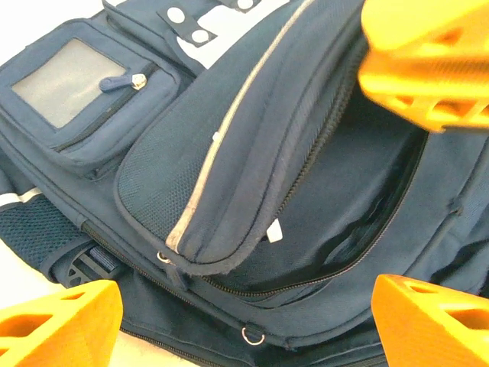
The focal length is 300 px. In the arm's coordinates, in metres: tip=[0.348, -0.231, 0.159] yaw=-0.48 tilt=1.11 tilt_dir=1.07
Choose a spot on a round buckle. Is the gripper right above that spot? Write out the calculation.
Round buckle: at (243, 330)
Spot straight below the gripper: (240, 352)
Error right in the image ~ 0.001 m
Error up in the image ~ 0.009 m
Image right, in the arm's axes = (cos(yaw), sin(yaw)) = (cos(-0.48), sin(-0.48)) = (0.887, -0.462)
Image up, in the arm's axes = (-sin(yaw), cos(yaw)) = (0.462, 0.887)
Move = error right * image right + error up * image up = 0.001 * (0.887, -0.462) + 0.009 * (0.462, 0.887) = (0.005, 0.008) m
New position = tip + move = (0.348, -0.231) + (0.005, 0.008) = (0.353, -0.223) m
Distance to move = sqrt(0.005**2 + 0.008**2) = 0.009 m
Lined up (within 0.02 m)? 0.009 < 0.02, so yes
